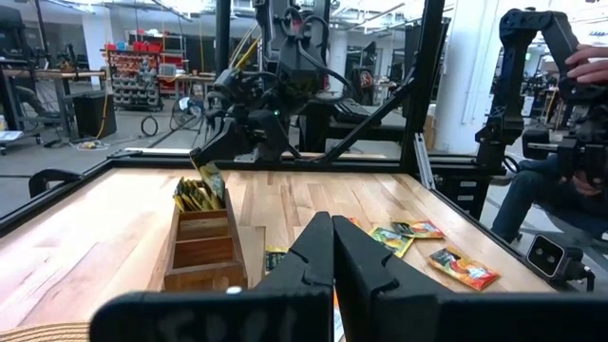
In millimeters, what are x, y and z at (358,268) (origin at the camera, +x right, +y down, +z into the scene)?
(12, 22, 70)

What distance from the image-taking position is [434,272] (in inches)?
15.20

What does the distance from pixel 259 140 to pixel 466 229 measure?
1.181 ft

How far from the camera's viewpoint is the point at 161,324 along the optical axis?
36 millimetres

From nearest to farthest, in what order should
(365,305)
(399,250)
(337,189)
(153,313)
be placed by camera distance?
(153,313) < (365,305) < (399,250) < (337,189)

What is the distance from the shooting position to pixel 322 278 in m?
0.063

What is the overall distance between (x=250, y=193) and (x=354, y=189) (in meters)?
0.207

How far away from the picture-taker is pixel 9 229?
396mm

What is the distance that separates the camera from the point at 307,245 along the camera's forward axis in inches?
3.13

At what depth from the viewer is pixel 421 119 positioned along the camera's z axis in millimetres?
702

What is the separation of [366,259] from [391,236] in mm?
412

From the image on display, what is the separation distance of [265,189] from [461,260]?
0.356 m

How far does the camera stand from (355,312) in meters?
0.073

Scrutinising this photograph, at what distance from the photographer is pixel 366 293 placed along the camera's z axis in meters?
0.065

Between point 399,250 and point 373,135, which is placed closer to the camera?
point 399,250

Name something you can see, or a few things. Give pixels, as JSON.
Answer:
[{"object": "person", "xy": [520, 198]}]

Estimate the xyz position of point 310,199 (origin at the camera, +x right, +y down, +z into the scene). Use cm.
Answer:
(0.6, 4.6, 56.9)

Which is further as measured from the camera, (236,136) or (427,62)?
(427,62)
